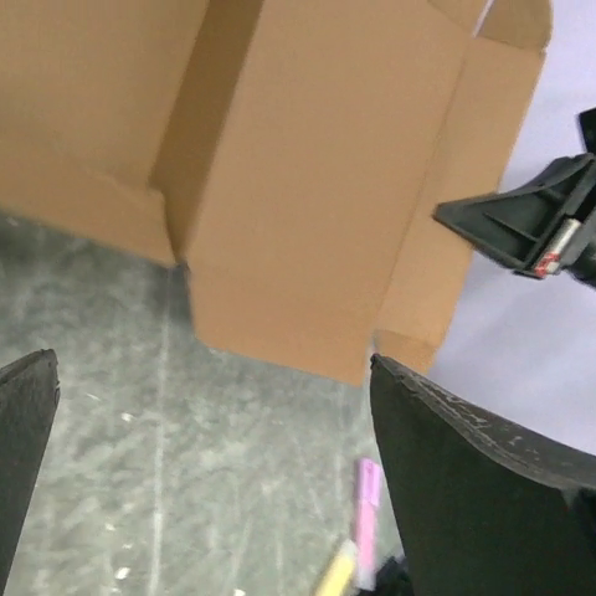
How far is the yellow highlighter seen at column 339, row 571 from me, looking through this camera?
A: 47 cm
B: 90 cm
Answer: A
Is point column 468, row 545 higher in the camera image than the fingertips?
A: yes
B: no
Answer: B
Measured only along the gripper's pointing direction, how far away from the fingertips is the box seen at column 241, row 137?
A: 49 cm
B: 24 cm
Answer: B
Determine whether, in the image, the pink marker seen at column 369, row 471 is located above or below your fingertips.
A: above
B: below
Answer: B
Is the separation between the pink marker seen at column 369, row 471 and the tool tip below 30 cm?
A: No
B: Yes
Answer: A
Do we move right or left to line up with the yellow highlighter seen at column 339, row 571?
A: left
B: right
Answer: B
